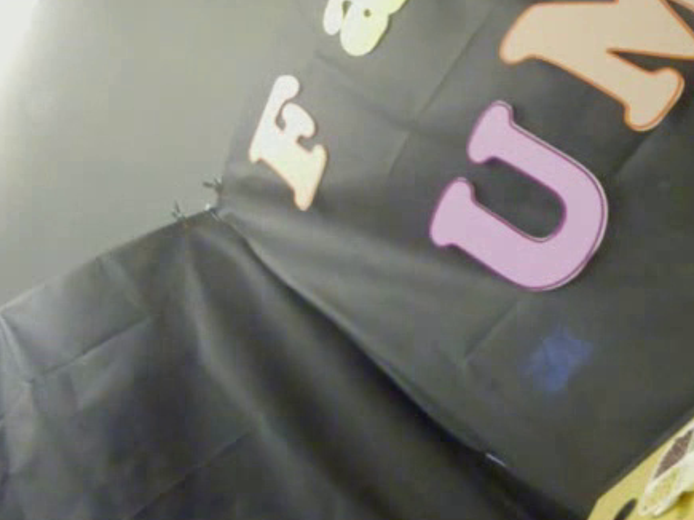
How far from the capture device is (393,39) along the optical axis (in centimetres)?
97.6

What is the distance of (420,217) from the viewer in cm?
100.5

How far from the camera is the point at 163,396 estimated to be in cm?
103.1

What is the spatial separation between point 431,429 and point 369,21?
3.195 ft

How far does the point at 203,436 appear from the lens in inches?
37.88

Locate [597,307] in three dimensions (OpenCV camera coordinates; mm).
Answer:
(408, 84, 782)

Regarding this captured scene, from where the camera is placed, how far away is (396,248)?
1.06 m

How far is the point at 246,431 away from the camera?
97.6 cm

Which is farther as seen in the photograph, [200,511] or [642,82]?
[200,511]

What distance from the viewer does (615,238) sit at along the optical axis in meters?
0.74

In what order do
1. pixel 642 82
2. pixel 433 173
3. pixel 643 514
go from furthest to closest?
pixel 433 173, pixel 642 82, pixel 643 514

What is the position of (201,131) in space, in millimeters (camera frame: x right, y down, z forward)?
(-498, -459, 1556)

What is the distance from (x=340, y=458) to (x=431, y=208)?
0.56 metres

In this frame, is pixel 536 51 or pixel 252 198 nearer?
pixel 536 51

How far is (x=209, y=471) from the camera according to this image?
904 millimetres

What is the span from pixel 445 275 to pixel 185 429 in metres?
0.62

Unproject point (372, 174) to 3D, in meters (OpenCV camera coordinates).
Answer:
(0.041, -0.196, 1.070)

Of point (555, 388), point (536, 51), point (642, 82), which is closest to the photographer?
point (642, 82)

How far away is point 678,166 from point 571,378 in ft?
1.52

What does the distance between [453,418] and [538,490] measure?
0.803 feet

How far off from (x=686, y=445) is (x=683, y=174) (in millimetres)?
453

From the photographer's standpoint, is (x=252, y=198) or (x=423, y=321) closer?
(x=423, y=321)

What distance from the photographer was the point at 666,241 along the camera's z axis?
68.0 centimetres
